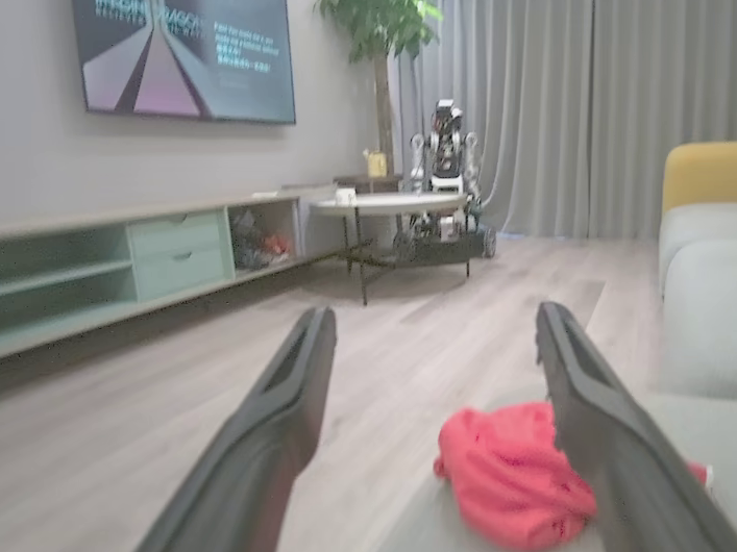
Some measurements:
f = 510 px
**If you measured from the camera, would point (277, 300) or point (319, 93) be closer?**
point (277, 300)

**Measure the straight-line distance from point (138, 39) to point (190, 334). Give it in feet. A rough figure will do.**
approx. 4ft

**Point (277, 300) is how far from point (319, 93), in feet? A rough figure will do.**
approx. 5ft

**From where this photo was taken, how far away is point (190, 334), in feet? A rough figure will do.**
approx. 7ft

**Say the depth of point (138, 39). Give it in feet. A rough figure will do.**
approx. 7ft

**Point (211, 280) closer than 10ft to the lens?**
yep

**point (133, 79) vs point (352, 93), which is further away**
point (352, 93)

